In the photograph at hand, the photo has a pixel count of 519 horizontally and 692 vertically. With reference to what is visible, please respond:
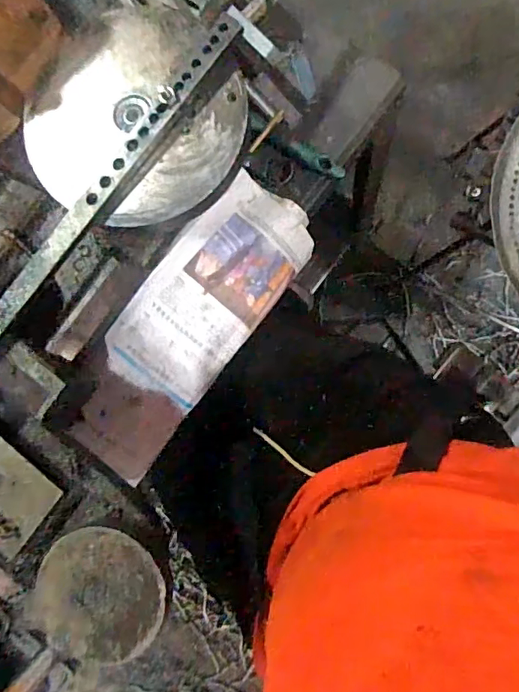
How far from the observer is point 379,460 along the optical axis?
1.582 feet

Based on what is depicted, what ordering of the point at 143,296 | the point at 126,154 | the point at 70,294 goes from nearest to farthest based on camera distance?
the point at 126,154, the point at 70,294, the point at 143,296

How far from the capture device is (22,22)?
508mm

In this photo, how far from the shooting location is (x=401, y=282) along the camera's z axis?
3.964 ft

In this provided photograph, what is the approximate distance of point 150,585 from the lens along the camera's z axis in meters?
0.381

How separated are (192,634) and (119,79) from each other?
1.217 meters

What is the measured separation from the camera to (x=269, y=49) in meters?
0.500

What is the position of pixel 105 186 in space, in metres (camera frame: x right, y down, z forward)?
(-0.124, -0.129, 0.419)

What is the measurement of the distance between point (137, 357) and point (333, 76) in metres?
0.364

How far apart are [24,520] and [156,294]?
0.770 feet

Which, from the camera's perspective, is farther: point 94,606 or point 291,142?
point 291,142

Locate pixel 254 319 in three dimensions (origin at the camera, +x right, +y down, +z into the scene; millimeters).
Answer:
(-5, -29, 555)

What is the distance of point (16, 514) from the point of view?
1.360 ft

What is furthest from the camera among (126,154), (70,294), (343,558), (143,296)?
(143,296)

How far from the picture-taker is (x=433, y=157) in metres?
1.263

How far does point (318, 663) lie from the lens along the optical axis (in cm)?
29.4

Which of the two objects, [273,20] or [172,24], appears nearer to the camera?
[172,24]

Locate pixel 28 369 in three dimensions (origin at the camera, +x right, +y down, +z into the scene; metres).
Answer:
(-0.189, 0.019, 0.434)

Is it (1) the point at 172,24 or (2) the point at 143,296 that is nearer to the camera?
(1) the point at 172,24

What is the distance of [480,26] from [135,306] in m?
1.444

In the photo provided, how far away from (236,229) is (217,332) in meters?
0.109

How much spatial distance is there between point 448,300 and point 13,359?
0.991m

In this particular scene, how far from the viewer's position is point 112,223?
42.2 cm
